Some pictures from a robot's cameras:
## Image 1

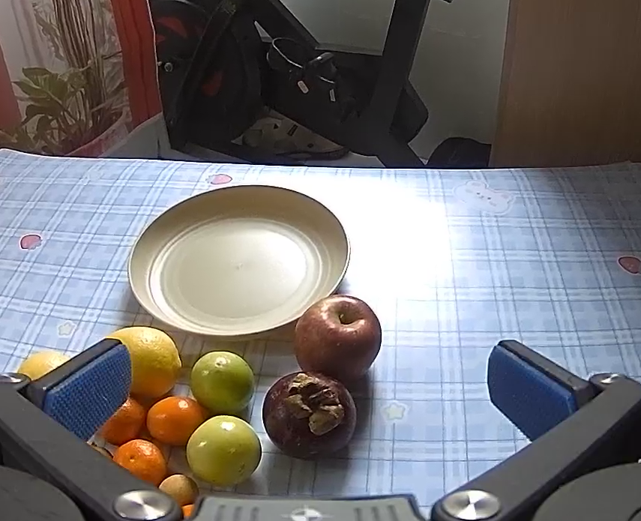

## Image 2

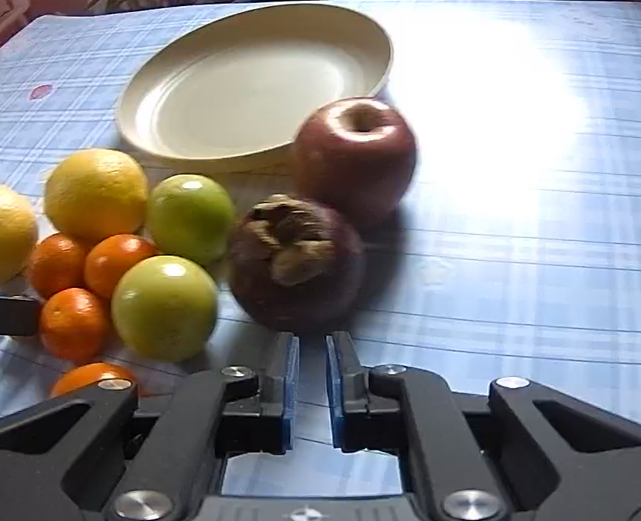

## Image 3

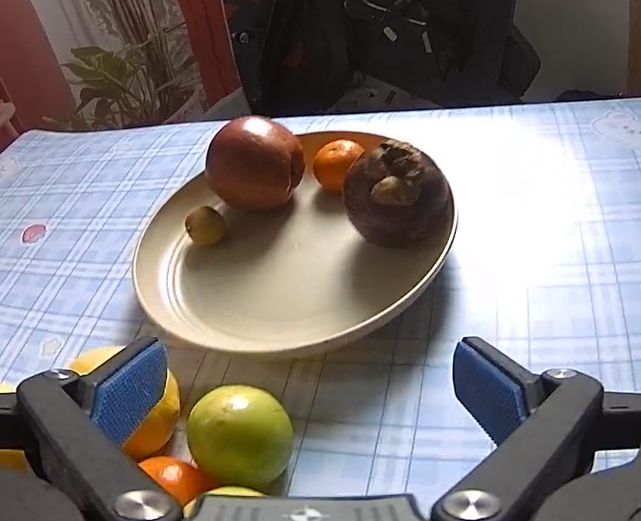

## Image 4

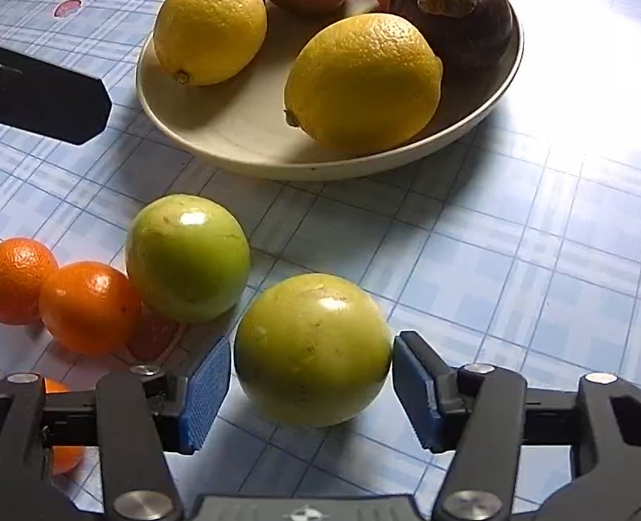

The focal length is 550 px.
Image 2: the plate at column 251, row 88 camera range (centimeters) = 37.5
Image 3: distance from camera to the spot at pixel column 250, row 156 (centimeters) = 32.8
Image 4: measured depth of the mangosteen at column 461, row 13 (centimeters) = 20.9
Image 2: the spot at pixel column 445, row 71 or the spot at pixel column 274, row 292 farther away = spot at pixel column 445, row 71
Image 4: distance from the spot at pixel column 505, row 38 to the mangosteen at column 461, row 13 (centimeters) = 2.7
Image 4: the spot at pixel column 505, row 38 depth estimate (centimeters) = 22.3
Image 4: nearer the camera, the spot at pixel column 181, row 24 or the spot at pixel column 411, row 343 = spot at pixel column 411, row 343
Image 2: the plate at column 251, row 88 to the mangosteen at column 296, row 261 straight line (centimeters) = 21.0
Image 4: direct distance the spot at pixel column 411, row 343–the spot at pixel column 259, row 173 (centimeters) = 11.1
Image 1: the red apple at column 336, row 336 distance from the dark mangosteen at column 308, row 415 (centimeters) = 6.2
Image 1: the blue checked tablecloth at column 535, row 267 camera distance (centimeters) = 47.6
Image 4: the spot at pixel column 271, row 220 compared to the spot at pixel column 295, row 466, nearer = spot at pixel column 295, row 466
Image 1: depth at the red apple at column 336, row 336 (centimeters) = 36.3
